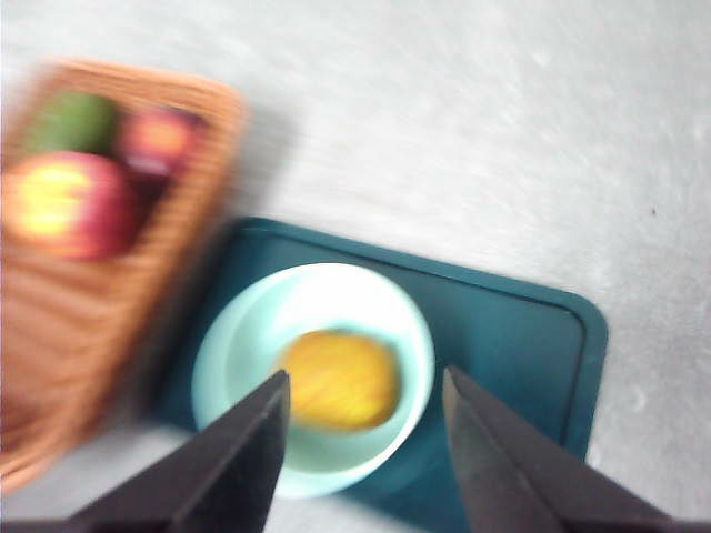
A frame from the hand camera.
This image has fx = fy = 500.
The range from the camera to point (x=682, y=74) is 37 cm.
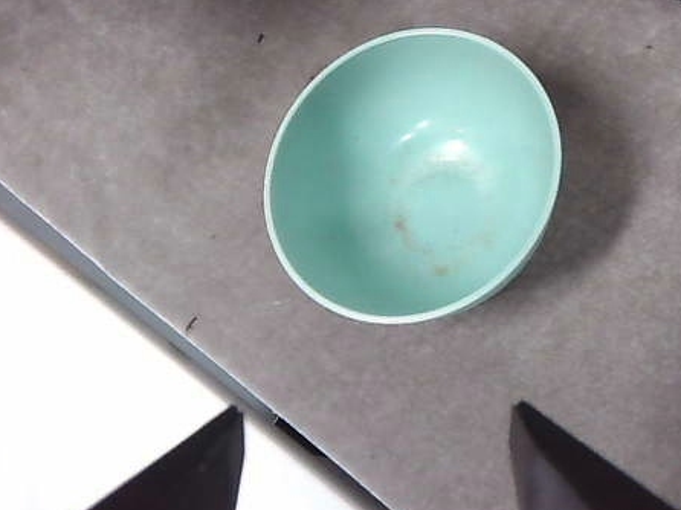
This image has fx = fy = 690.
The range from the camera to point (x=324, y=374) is 32 cm.
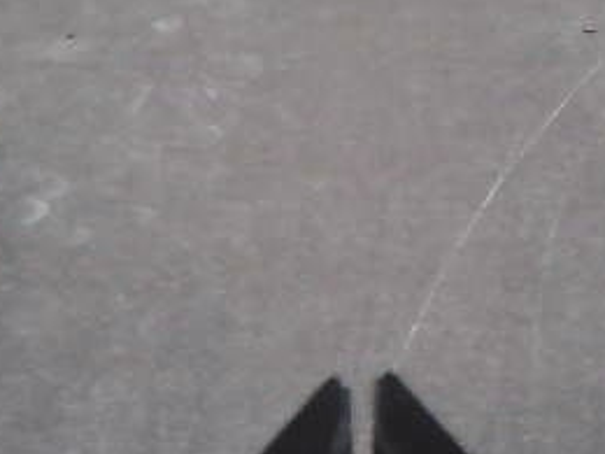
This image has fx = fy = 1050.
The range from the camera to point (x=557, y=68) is 42 cm.
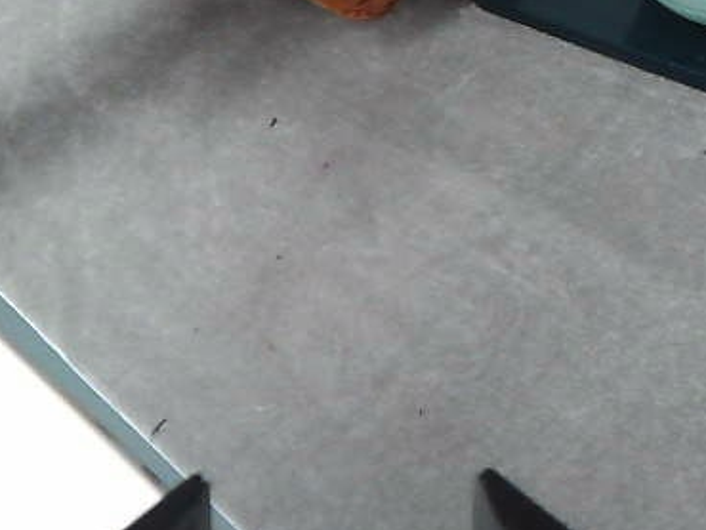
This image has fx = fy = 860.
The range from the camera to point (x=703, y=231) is 32 cm.
